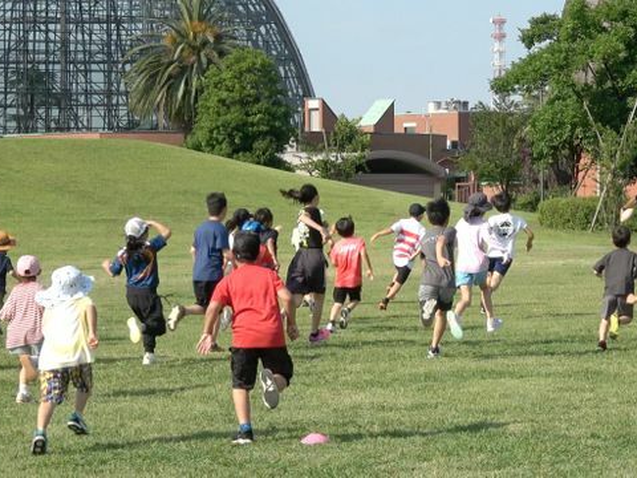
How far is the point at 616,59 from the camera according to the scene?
53803 mm

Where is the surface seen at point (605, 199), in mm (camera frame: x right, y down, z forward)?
(9635, -1313, 49366)

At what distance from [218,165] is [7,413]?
2117 inches

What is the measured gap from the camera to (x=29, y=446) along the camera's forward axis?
34.1 ft

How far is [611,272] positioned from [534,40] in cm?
4349

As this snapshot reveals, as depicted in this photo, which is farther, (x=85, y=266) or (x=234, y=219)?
(x=85, y=266)

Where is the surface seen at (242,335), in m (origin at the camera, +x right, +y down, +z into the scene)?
(-0.53, 0.66, 10.13)

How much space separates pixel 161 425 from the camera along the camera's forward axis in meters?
11.3

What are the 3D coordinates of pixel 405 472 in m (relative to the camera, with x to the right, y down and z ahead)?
(0.54, 1.45, 9.18)

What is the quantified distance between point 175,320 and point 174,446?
210 inches

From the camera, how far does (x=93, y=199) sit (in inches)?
2160

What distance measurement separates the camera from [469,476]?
9.01 m

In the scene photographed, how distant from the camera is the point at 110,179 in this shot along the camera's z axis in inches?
2343

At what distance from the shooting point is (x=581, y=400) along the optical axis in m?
12.0

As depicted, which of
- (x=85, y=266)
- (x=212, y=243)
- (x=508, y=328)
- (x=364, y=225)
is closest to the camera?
(x=212, y=243)

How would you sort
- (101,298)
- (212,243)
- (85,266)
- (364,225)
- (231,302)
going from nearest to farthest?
(231,302) < (212,243) < (101,298) < (85,266) < (364,225)

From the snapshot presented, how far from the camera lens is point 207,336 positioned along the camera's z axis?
34.4 ft

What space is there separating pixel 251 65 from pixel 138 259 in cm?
6562

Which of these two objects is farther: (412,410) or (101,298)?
(101,298)

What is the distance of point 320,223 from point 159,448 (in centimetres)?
675

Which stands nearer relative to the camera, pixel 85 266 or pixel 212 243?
pixel 212 243

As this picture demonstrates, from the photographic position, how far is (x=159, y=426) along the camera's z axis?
1120 cm

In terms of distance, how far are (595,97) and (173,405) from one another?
147 feet
